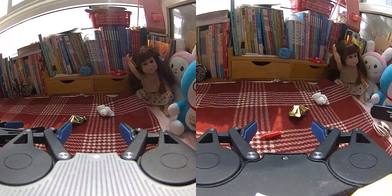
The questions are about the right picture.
<question>From this vantage point, how far off is the red plaid blanket near (210, 102)? Reply in plain English.</question>
<answer>Depth: 10.0 in.</answer>
<question>How far is the small red wrapper near (271, 134) from where the picture was taken? Reply in plain English.</question>
<answer>Estimated at 8.4 in.</answer>
<question>How far is the pink rabbit plush near (375, 66) from where the picture was taken? Reply in plain English.</question>
<answer>It's about 16.1 in away.</answer>
<question>Is the wooden drawer shelf near (271, 69) more remote from the camera than the crumpled gold foil wrapper near (298, 111)?</question>
<answer>Yes</answer>
